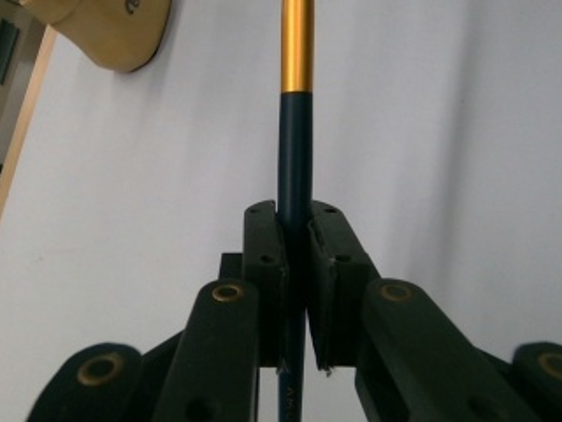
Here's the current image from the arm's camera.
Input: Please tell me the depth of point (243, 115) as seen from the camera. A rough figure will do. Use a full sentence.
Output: From the viewpoint of this photo, point (243, 115) is 21 centimeters away.
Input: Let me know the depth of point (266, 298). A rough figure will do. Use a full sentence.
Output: The camera is separated from point (266, 298) by 7 centimeters.
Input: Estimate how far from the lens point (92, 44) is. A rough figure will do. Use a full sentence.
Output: The z-distance from the camera to point (92, 44) is 26 centimeters.
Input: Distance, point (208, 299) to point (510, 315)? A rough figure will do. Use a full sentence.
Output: The segment joining point (208, 299) and point (510, 315) has a length of 11 centimeters.
